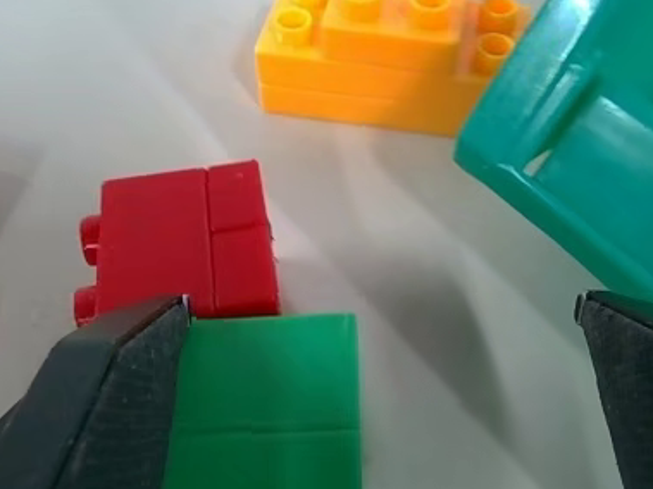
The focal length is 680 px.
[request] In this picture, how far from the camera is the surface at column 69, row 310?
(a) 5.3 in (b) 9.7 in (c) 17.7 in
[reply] (a) 5.3 in
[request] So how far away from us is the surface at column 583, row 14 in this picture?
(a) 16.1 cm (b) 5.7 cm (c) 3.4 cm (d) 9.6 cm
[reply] (d) 9.6 cm
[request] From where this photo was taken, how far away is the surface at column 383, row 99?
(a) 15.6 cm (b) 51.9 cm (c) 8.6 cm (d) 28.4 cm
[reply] (a) 15.6 cm
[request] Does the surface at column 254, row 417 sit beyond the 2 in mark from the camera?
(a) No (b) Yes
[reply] (b) Yes
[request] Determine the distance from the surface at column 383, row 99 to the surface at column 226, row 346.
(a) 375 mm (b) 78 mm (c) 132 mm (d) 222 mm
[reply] (b) 78 mm
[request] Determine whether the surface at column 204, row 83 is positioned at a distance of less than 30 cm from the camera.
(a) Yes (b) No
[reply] (a) Yes
